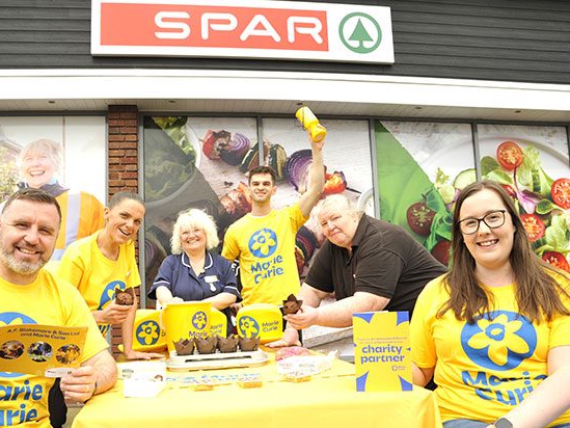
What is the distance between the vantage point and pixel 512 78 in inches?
272

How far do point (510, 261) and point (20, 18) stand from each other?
229 inches

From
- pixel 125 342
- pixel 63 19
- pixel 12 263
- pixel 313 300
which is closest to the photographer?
pixel 12 263

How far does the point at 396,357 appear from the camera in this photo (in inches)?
70.1

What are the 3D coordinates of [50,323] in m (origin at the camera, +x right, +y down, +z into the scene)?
(-0.90, 0.42, 1.90)

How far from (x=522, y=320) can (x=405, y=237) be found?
38.4 inches

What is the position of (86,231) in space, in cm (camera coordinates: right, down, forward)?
(-219, 19, 551)

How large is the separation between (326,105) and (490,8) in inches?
110

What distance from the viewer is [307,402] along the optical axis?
1.61 metres

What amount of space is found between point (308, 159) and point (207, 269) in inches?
123

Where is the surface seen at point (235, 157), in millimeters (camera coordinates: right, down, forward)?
(-591, -666, 6016)

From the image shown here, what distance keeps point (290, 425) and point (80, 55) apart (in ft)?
17.6

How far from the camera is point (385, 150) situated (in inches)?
255

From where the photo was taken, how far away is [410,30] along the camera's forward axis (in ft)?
21.7

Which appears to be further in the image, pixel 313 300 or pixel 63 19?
pixel 63 19

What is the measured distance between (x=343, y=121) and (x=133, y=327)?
4.44 metres

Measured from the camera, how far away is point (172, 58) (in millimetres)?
5884

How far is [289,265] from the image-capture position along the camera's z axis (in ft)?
14.0

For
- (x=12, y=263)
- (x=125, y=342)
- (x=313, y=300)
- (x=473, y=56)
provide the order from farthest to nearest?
(x=473, y=56), (x=313, y=300), (x=125, y=342), (x=12, y=263)

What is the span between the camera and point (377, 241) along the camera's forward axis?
2.71m

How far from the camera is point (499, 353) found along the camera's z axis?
187cm

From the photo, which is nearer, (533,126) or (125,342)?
(125,342)

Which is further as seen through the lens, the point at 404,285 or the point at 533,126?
the point at 533,126
